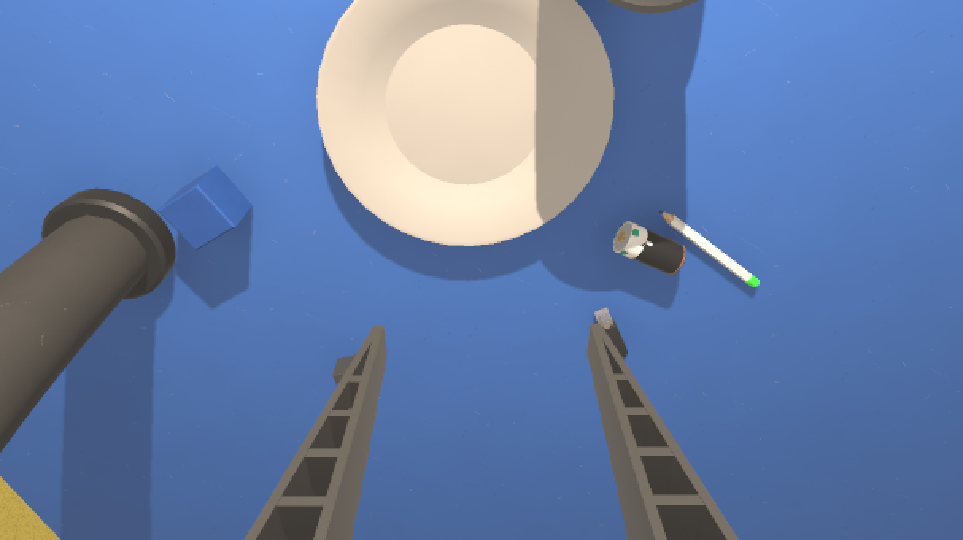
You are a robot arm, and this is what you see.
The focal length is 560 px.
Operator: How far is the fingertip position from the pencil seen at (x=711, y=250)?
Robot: 13.1 in
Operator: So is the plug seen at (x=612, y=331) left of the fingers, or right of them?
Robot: right
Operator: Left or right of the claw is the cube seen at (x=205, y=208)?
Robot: left
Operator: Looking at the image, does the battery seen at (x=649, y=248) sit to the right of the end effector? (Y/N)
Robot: Y
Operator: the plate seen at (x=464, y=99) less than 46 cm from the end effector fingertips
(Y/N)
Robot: Y
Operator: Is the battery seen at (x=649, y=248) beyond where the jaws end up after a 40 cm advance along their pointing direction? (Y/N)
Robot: N
